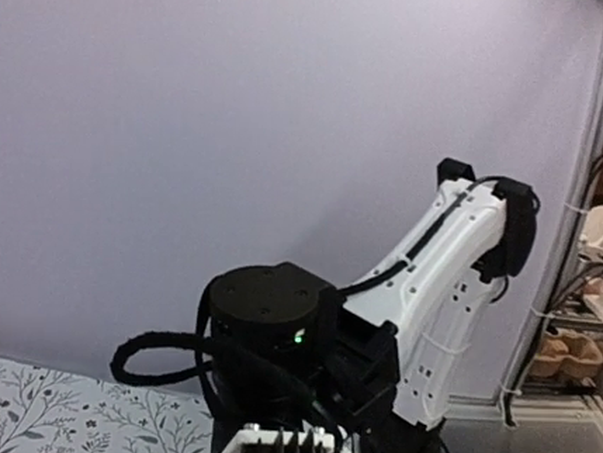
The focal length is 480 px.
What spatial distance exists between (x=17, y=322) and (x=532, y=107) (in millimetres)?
921

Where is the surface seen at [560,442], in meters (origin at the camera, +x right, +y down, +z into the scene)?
(0.463, 0.367, 0.702)

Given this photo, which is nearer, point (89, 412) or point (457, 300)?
point (457, 300)

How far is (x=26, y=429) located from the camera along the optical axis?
567mm

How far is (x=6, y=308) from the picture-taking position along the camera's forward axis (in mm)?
738

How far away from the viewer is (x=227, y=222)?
68.9 cm

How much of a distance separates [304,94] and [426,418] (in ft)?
1.428

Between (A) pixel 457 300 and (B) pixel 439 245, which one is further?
(A) pixel 457 300

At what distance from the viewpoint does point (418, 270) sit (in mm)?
356

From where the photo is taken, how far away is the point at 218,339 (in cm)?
23.4

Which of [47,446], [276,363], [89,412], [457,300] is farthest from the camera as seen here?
[89,412]

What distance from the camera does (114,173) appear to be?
2.179 ft

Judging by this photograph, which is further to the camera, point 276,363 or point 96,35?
point 96,35

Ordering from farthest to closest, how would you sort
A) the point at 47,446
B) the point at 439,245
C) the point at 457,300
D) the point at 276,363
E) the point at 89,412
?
1. the point at 89,412
2. the point at 47,446
3. the point at 457,300
4. the point at 439,245
5. the point at 276,363

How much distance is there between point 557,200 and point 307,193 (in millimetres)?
390

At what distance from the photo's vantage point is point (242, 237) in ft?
2.282

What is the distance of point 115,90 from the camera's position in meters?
0.626

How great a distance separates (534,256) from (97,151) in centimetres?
69.0

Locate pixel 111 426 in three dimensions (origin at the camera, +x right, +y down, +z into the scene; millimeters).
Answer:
(-275, 290, 617)

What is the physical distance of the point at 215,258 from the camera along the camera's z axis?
0.706 meters

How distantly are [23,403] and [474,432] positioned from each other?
0.732 meters

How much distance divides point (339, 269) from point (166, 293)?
271 millimetres

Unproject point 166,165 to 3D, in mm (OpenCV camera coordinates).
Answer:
(-191, -89, 661)
